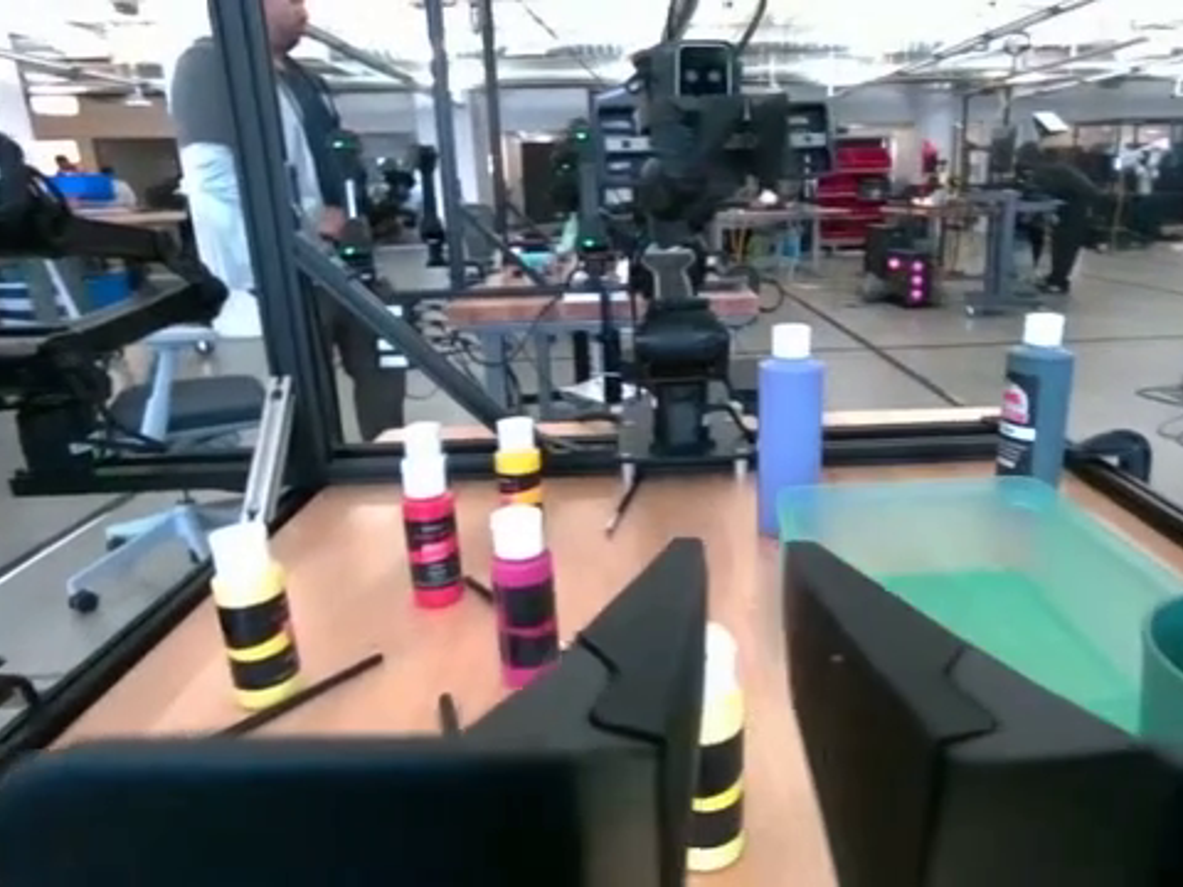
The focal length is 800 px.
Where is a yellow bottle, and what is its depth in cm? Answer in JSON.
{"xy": [250, 577], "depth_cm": 41.5}
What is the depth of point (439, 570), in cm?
53.1
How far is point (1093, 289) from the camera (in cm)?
527.2
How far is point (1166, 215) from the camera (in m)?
5.167
